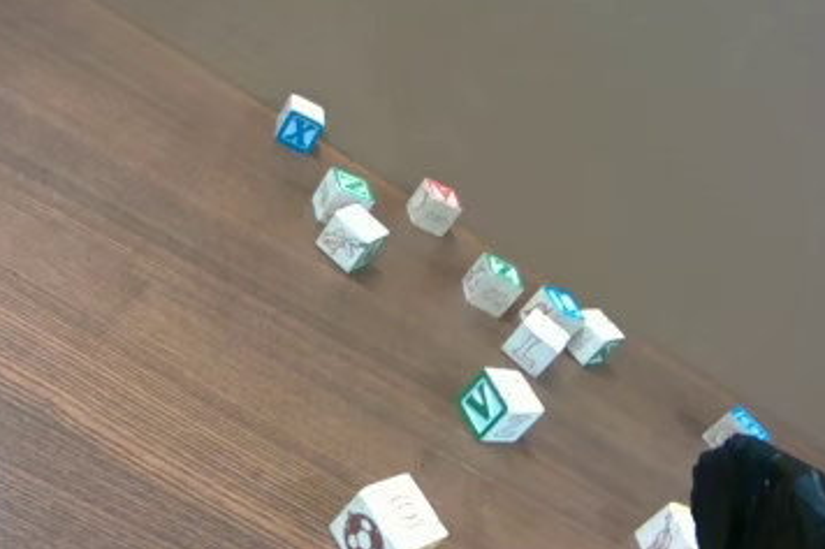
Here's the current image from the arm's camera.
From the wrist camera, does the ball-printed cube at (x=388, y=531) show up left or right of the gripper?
right
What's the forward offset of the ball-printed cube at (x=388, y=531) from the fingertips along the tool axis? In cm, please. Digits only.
13.7
